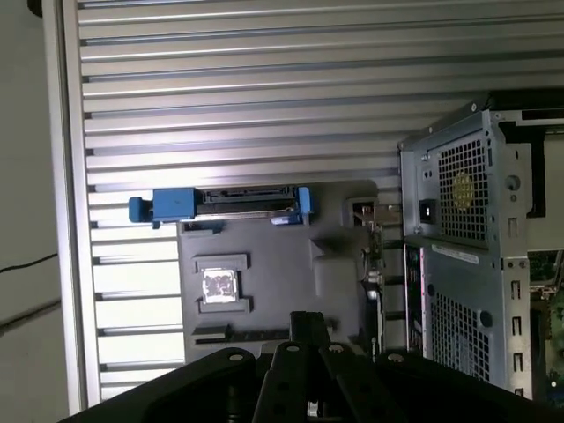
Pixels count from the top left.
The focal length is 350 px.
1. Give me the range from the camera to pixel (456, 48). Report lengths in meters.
Close to 0.376 meters.
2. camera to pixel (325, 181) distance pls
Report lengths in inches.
It's 14.6 inches away.
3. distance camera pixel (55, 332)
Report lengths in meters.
It's roughly 1.173 meters from the lens.
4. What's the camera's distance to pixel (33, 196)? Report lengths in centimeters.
117.3 centimeters, roughly.
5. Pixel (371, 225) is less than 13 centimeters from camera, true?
no
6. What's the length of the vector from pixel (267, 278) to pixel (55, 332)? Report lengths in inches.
That's roughly 45.3 inches.
